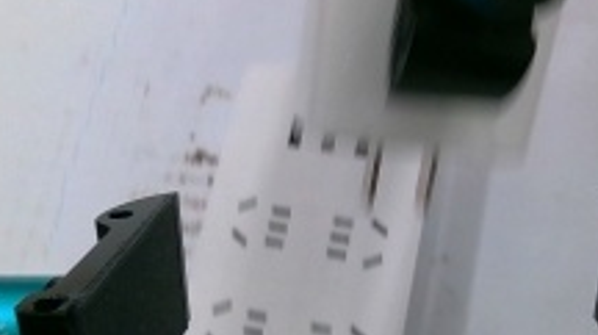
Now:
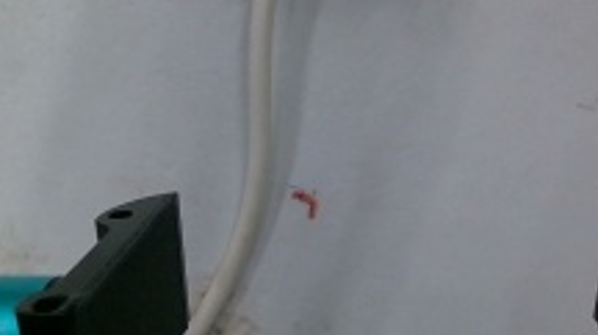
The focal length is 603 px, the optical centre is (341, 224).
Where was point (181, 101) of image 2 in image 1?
out of view
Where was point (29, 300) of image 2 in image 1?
on the gripper
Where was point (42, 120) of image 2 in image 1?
out of view
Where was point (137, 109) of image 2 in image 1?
out of view
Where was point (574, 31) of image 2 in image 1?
out of view
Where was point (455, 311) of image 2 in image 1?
out of view
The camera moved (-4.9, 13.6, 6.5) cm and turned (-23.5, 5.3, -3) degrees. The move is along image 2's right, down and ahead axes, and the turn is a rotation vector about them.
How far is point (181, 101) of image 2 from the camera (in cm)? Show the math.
Same point in image 1: out of view, so can't triangulate
Estimated depth ≈ 20.4 cm
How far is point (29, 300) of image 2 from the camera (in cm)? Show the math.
Same point in image 1: it moves with the camera, so can't triangulate
Estimated depth ≈ 7.4 cm
